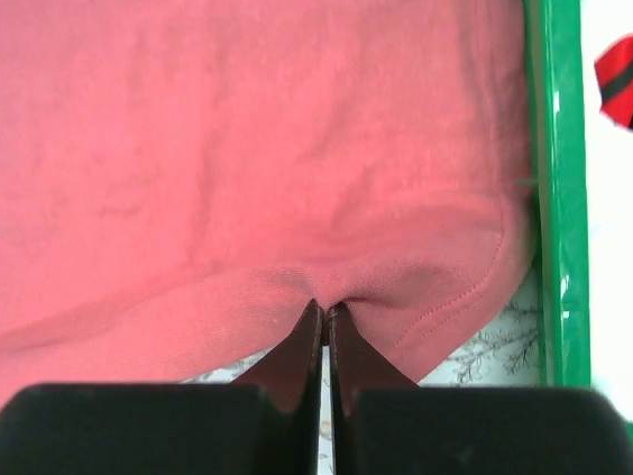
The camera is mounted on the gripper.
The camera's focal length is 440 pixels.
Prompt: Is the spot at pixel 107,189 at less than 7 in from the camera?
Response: Nope

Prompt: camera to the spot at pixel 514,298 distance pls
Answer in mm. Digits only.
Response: 205

